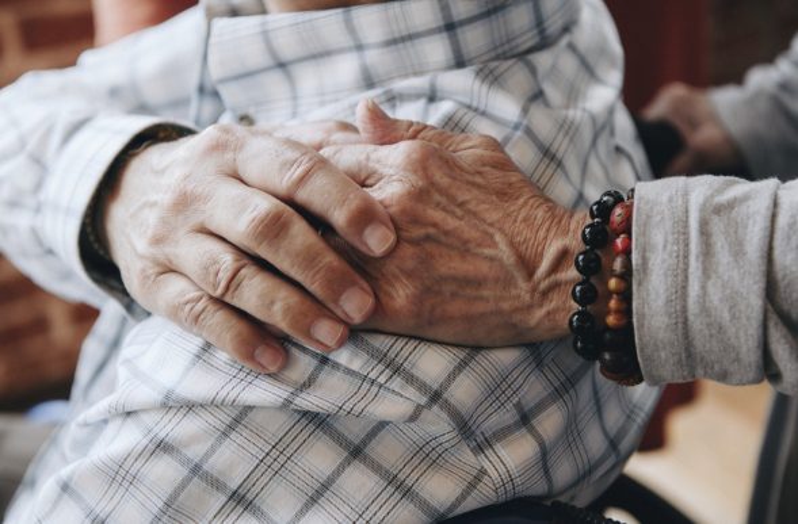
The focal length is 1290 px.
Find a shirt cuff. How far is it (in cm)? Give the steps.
Position in the image: (81, 192)
Edge pixels: (91, 301), (102, 117)
Size in pixels = sqrt((102 - 91)^2 + (301 - 117)^2) = 184 px
True size ≈ 10.1 cm
Depth = focal length * true size / size in pixels = 1290 * 10.1 / 184 = 70.8 cm
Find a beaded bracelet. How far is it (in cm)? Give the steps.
Position in the image: (618, 287)
Edge pixels: (607, 191), (609, 378)
Size in pixels = sqrt((609 - 607)^2 + (378 - 191)^2) = 187 px
True size ≈ 8.2 cm
Depth = focal length * true size / size in pixels = 1290 * 8.2 / 187 = 56.6 cm
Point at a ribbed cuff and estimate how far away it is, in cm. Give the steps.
Position in the image: (701, 276)
Edge pixels: (695, 377), (706, 176)
Size in pixels = sqrt((706 - 695)^2 + (377 - 176)^2) = 201 px
True size ≈ 8.4 cm
Depth = focal length * true size / size in pixels = 1290 * 8.4 / 201 = 53.9 cm
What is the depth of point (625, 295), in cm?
55.6
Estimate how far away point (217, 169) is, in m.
0.613
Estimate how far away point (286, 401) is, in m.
0.570
